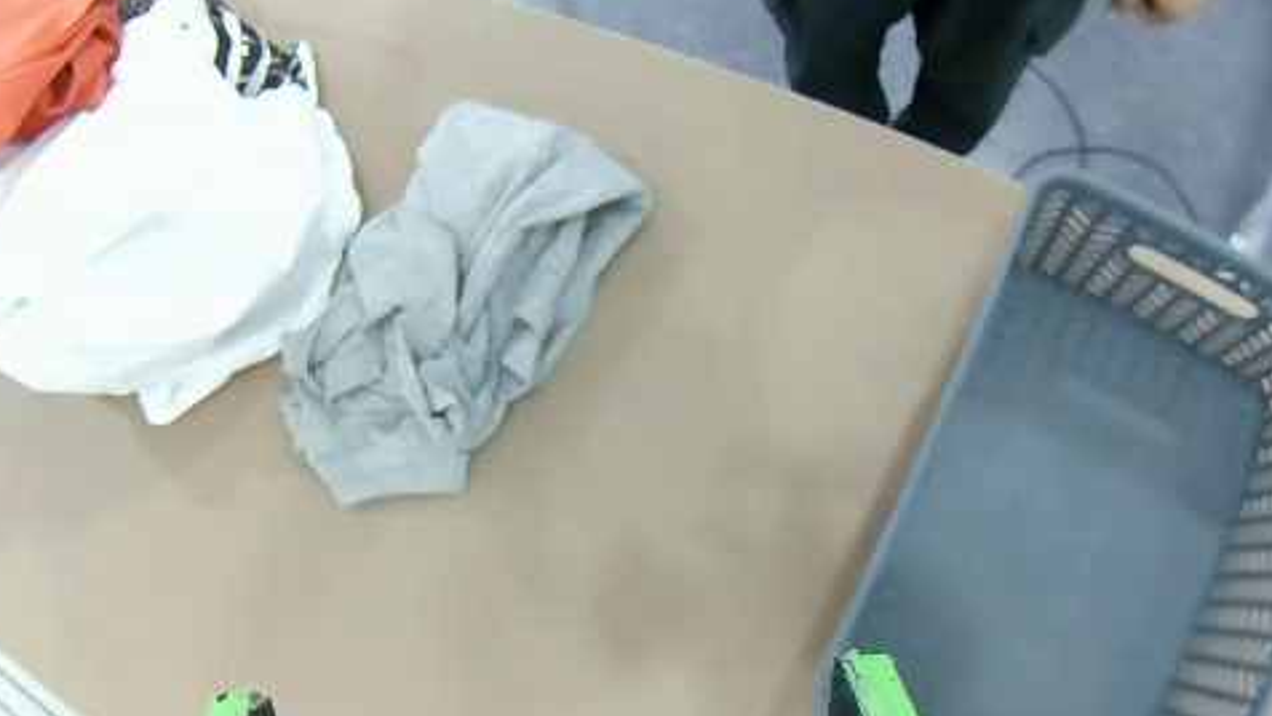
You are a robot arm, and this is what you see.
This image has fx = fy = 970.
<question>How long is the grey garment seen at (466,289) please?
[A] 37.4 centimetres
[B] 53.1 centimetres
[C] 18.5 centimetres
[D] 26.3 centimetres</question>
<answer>[D]</answer>
